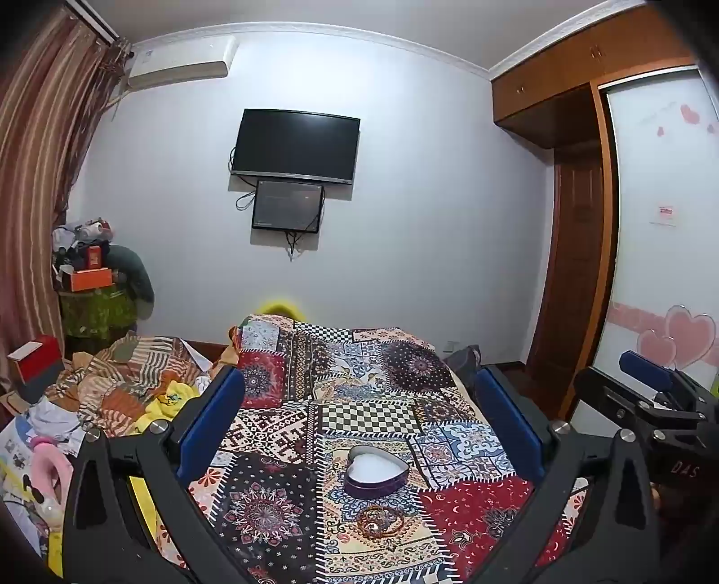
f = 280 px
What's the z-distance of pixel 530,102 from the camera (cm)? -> It's about 126.5 centimeters away.
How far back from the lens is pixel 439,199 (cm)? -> Approximately 173.6 centimeters.
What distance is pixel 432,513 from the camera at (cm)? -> Somewhere near 27.2 centimeters.
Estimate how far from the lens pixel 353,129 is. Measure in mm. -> I'd say 1480 millimeters.
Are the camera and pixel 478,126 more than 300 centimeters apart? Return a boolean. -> False
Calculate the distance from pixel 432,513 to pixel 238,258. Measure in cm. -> Somewhere around 160.4 centimeters.
